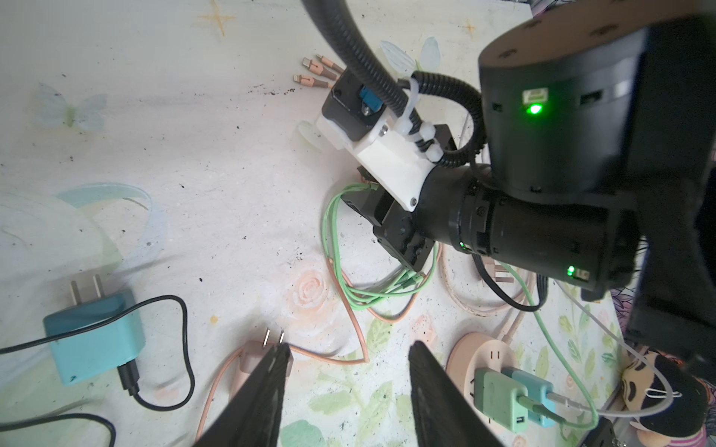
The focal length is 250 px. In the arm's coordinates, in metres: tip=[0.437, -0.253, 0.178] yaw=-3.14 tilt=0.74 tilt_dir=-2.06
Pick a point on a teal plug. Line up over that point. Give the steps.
Teal plug: pixel (95, 351)
Going straight down, the gripper lands at: (279, 300)
Gap right in the picture ~ -0.122 m
Gap up in the picture ~ -0.021 m
Picture right, in the arm's axes = (cos(yaw), sin(yaw)) = (cos(-3.14), sin(-3.14)) = (-1.000, -0.002)
Picture up, in the arm's axes = (-sin(yaw), cos(yaw)) = (0.002, -1.000)
Move = gap right * picture right + gap up * picture up = -0.122 * (-1.000, -0.002) + (-0.021) * (0.002, -1.000) = (0.122, 0.021) m
Target = tip + move = (0.437, -0.253) + (0.122, 0.021) = (0.559, -0.232) m
Distance to move = sqrt(0.122**2 + 0.021**2) = 0.124 m
Lined up already (within 0.02 m)? 0.124 >= 0.02, so no
